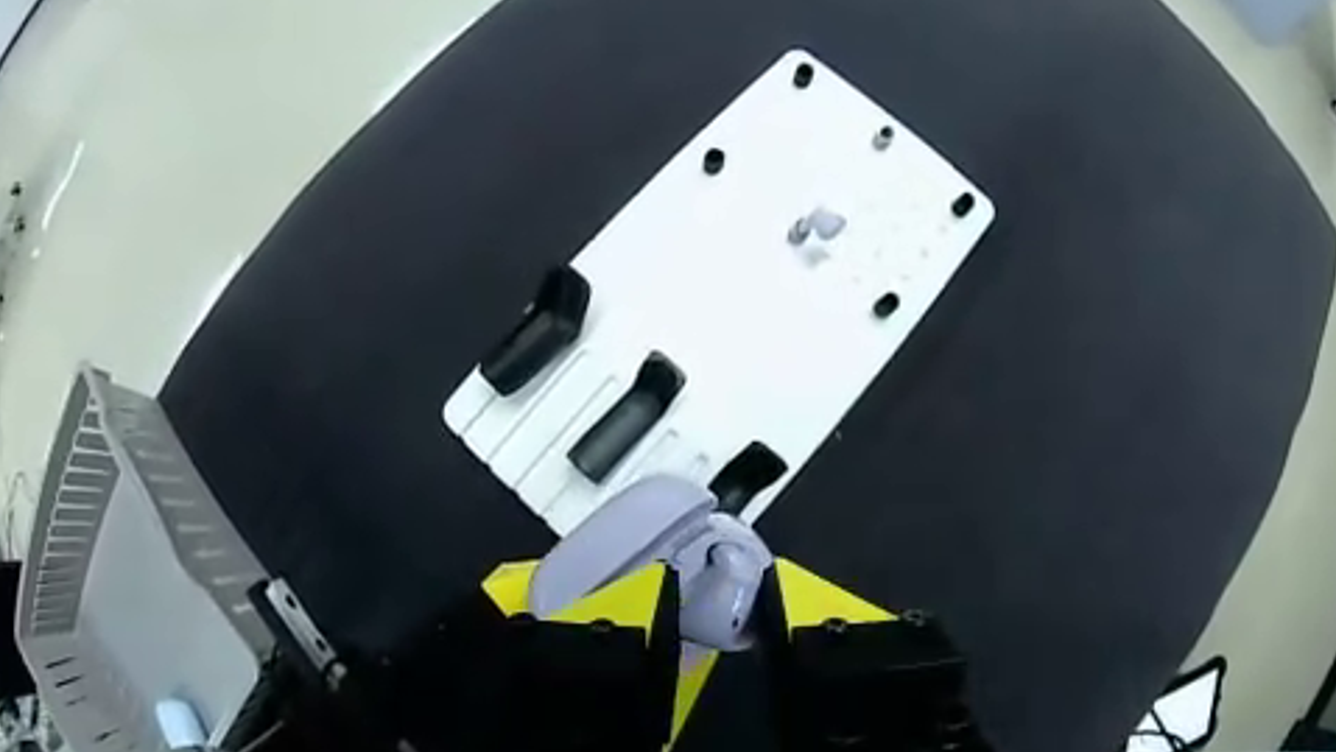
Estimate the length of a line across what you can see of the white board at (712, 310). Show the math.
Real size ≈ 15.8 cm
Endpoints: (613, 220), (836, 423)
Size in pixels = √((836 − 613)² + (423 − 220)²) = 302 px
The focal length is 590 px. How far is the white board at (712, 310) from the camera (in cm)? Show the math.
Depth = focal length × real size / size in pixels = 590 × 15.8 / 302 = 30.9 cm
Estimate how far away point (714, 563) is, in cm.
12.8
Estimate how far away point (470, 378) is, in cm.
28.6
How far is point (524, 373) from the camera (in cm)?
26.6
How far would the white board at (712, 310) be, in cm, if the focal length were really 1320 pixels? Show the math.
Depth = focal length × real size / size in pixels = 1320 × 15.8 / 302 = 69.1 cm
